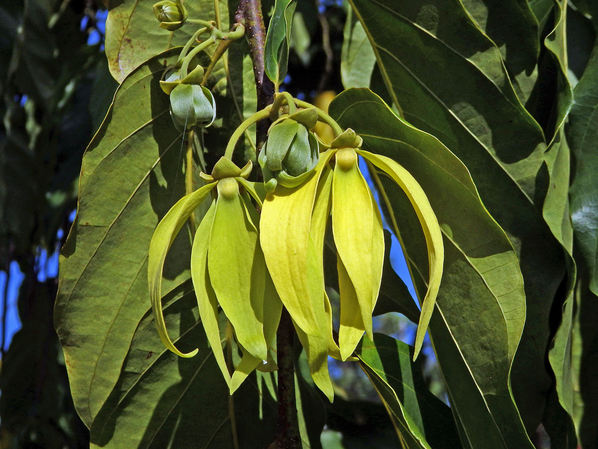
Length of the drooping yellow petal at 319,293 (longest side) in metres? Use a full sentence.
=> Along its longest axis, the drooping yellow petal at 319,293 measures 0.071 meters.
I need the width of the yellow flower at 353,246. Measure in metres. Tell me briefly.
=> The yellow flower at 353,246 has a width of 0.056 meters.
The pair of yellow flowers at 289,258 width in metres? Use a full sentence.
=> In reality, the pair of yellow flowers at 289,258 is 0.093 meters wide.
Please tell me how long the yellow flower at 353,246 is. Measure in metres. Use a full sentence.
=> Physically, the yellow flower at 353,246 is about 0.084 meters in length.
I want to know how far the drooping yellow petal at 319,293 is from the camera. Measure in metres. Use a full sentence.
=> By my estimate, the drooping yellow petal at 319,293 is 0.274 meters from the camera.
